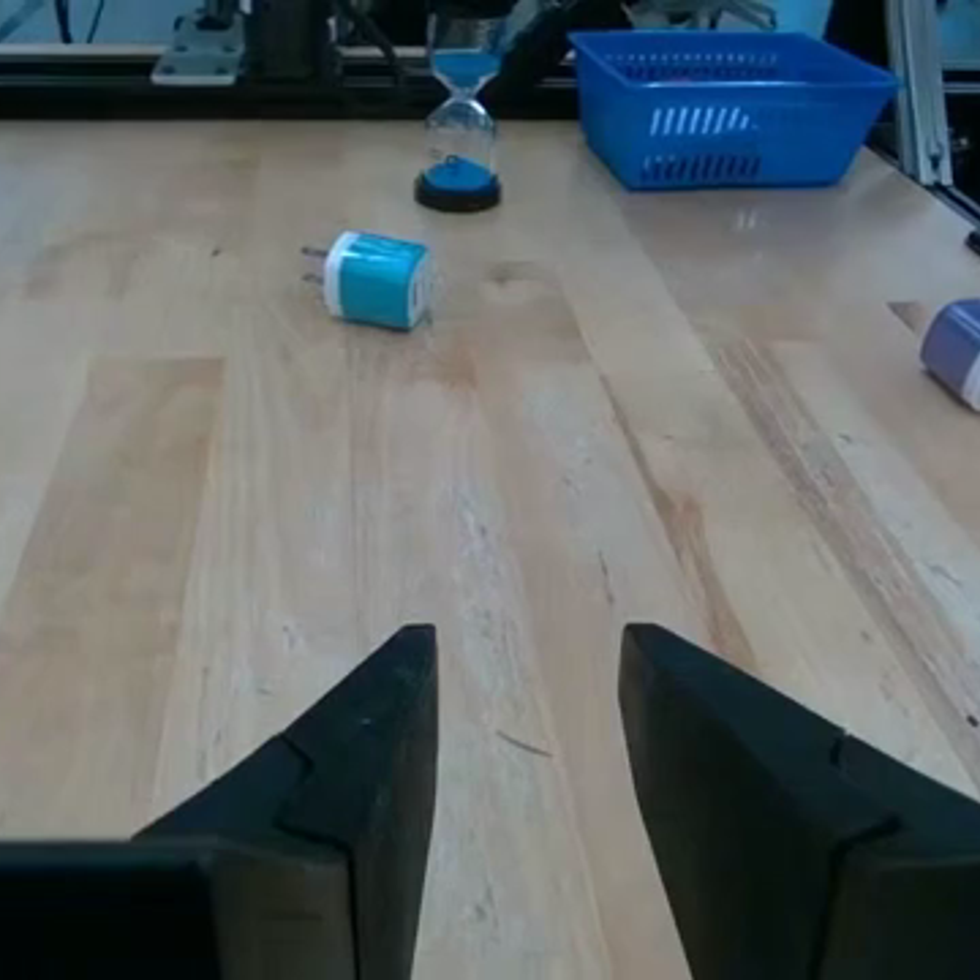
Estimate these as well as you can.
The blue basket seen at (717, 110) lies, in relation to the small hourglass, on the right side of it in the image.
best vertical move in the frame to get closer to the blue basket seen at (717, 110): up
